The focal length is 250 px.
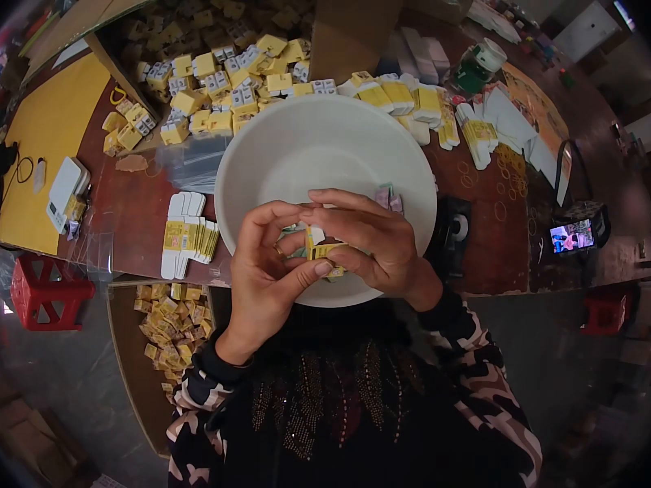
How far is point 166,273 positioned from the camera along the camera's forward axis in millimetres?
385

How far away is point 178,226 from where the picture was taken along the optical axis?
388mm

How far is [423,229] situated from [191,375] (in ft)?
1.284

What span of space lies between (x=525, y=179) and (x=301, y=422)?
728 millimetres

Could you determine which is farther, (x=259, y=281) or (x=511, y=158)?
(x=511, y=158)

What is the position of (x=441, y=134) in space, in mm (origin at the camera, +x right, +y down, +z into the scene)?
(258, -241, 470)

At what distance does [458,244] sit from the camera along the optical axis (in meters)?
0.396

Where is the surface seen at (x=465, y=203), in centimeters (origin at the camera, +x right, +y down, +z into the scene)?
(26.3, -7.6, 41.1)

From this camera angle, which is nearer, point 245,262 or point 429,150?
point 245,262

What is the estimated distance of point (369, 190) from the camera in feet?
1.489

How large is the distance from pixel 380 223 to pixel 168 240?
0.371 meters

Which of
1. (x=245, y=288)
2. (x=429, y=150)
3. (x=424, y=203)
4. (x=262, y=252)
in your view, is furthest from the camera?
(x=429, y=150)

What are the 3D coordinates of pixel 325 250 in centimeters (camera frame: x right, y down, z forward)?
(0.0, 0.5, 22.3)

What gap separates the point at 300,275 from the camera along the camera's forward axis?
0.731 feet

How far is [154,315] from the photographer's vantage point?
0.626 metres

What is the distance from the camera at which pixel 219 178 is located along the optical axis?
0.320 meters

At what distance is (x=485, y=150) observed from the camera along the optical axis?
45.0cm

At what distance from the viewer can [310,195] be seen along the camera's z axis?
0.783 feet

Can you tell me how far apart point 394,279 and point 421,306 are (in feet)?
0.276

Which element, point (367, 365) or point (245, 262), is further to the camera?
point (367, 365)

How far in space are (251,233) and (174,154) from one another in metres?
0.316

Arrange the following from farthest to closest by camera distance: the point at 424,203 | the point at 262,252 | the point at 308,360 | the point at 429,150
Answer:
the point at 429,150 → the point at 424,203 → the point at 308,360 → the point at 262,252

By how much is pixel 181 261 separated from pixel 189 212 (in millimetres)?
90
